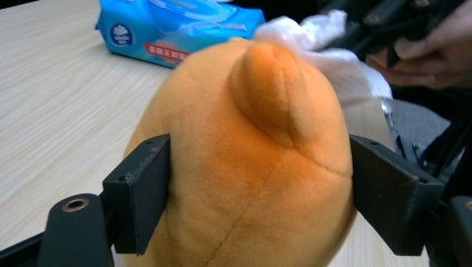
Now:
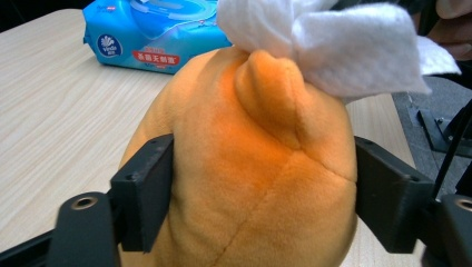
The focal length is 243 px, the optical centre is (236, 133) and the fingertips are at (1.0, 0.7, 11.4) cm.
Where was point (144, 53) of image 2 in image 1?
[155, 47]
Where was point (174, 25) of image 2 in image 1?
[190, 23]
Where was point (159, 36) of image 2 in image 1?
[174, 32]
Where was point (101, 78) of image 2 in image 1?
[109, 66]
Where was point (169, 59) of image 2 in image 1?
[180, 55]
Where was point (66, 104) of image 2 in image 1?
[73, 86]
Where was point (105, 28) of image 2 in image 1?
[120, 17]
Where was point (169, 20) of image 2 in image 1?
[185, 18]
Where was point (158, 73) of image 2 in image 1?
[166, 68]
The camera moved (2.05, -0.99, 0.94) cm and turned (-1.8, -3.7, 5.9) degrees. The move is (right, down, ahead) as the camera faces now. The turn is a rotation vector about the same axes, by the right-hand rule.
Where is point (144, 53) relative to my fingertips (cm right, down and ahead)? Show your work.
In image 1: (155, 47)
Lens distortion: small
Without the rotation = (155, 47) rotated by (1.8, 3.7, -5.9) degrees = (163, 48)
Parallax in x = 163 - 144 = 19 px
Pixels from centre = 163 - 236 = -73 px
Depth = (focal length * move right - pixels from centre * move ahead) / parallax = (243 * 2.05 - (-73) * 0.94) / 19 = (498.15 - (-68.62)) / 19 = 566.77 / 19 = 29.8 cm
Right of the camera = (x - centre x) * depth / focal length = (144 - 236) * 29.8 / 243 = -11.3 cm
Down from the camera = (y - centre y) * depth / focal length = (53 - 133) * 29.8 / 243 = -9.8 cm
Offset = (right, down, depth) - fingertips = (-11.3, -9.8, 29.8) - (1.0, 0.7, 11.4) = (-12.3, -10.5, 18.4) cm
Would closing now pinch that exact spot? no
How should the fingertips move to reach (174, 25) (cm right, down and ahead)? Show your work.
In image 1: (190, 23)
Lens distortion: small
Without the rotation = (190, 23) rotated by (1.8, 3.7, -5.9) degrees = (194, 20)
Parallax in x = 194 - 174 = 20 px
Pixels from centre = 194 - 236 = -42 px
Depth = (focal length * move right - pixels from centre * move ahead) / parallax = (243 * 2.05 - (-42) * 0.94) / 20 = (498.15 - (-39.48)) / 20 = 537.63 / 20 = 26.9 cm
Right of the camera ≈ -6.9 cm
Down from the camera ≈ -12.2 cm
Offset = (right, down, depth) - fingertips = (-6.9, -12.2, 26.9) - (1.0, 0.7, 11.4) = (-7.9, -12.9, 15.5) cm
Would closing now pinch that exact spot? no
